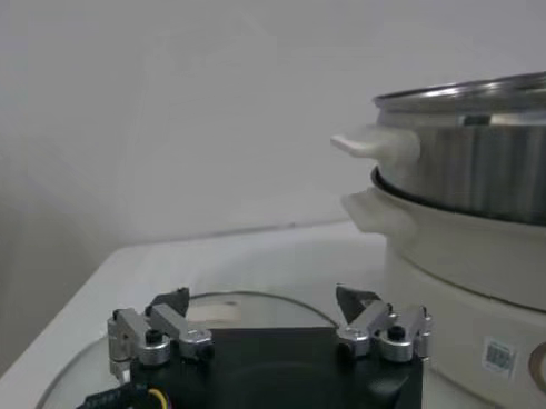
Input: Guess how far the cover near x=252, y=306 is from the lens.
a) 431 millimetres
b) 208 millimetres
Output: a)
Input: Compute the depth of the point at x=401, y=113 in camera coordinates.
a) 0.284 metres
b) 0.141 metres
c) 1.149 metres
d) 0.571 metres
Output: a)
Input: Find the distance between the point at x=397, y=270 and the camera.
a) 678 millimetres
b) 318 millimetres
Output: b)
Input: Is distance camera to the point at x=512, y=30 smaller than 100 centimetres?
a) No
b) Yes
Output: b)
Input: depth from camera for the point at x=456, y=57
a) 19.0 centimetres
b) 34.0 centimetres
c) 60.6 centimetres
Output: c)
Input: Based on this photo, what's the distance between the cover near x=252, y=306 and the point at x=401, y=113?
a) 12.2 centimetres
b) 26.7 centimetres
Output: b)
